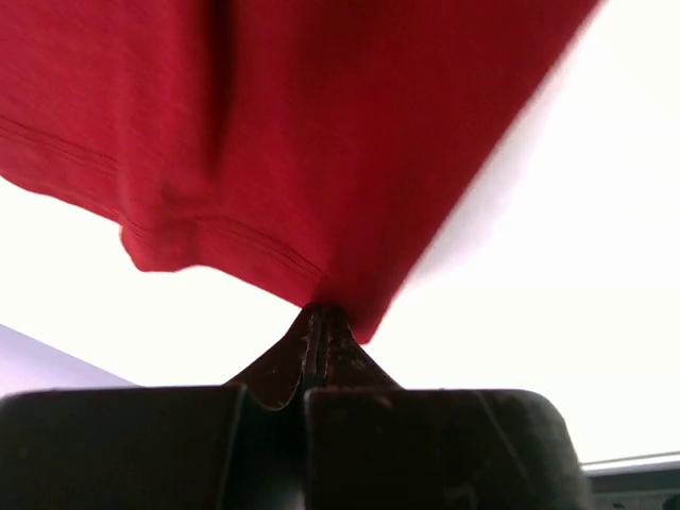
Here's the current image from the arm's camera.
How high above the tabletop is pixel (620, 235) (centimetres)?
Approximately 0.0 centimetres.
